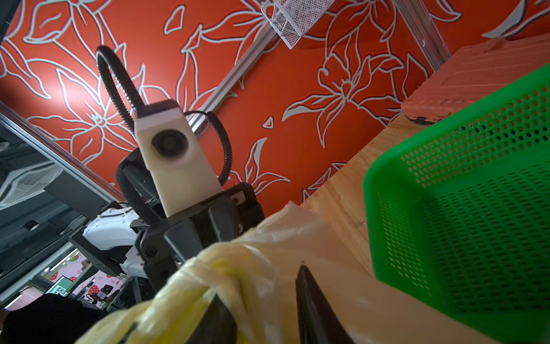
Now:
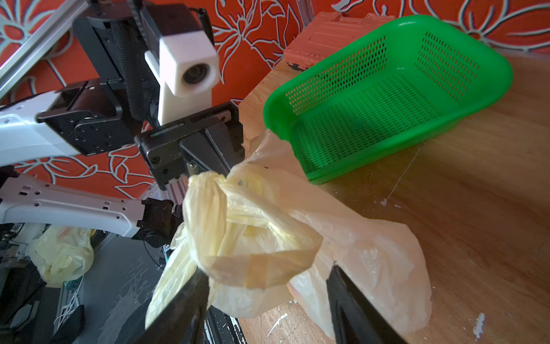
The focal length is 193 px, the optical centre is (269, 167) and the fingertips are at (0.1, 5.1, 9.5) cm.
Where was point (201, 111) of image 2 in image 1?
[216, 193]
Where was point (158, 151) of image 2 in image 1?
[150, 243]
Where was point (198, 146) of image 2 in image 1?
[184, 236]
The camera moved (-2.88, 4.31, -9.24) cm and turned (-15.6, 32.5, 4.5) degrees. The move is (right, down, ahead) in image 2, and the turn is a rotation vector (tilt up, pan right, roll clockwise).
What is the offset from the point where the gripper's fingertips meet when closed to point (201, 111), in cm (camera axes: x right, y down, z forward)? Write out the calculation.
Same point in image 1: (216, 193)
Lens distortion: small
With the camera's turn undone = (216, 193) rotated by (15.6, -32.5, -4.5) degrees = (57, 150)
Shift in x = 57 - 201 = -144 px
Pixels from centre = 57 - 269 = -212 px
Depth = (focal length * move right - pixels from centre * move ahead) / shift = (193 * (-2.88) - (-212) * (-9.24)) / (-144) = (-555.84 - 1958.88) / (-144) = -2514.72 / (-144) = 17.5 cm
Right of the camera: about -6.1 cm
Down from the camera: about -4.8 cm
From the fingertips = (right, down, depth) - fingertips = (-6.1, -4.8, 17.5) - (0.1, 5.1, 9.5) = (-6.2, -9.9, 8.0) cm
Would closing now pinch that exact spot? no
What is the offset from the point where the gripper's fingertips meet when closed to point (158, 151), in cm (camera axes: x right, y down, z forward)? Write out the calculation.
Same point in image 1: (150, 243)
Lens distortion: small
With the camera's turn undone = (150, 243) rotated by (15.6, -32.5, -4.5) degrees = (-74, 244)
Shift in x = -74 - 158 = -232 px
Pixels from centre = -74 - 269 = -343 px
Depth = (focal length * move right - pixels from centre * move ahead) / shift = (193 * (-2.88) - (-343) * (-9.24)) / (-232) = (-555.84 - 3169.32) / (-232) = -3725.16 / (-232) = 16.1 cm
Right of the camera = (x - centre x) * depth / focal length = (158 - 269) * 16.1 / 193 = -9.3 cm
Down from the camera = (y - centre y) * depth / focal length = (151 - 167) * 16.1 / 193 = -1.3 cm
From the fingertips = (right, down, depth) - fingertips = (-9.3, -1.3, 16.1) - (0.1, 5.1, 9.5) = (-9.4, -6.4, 6.6) cm
Would closing now pinch that exact spot? no
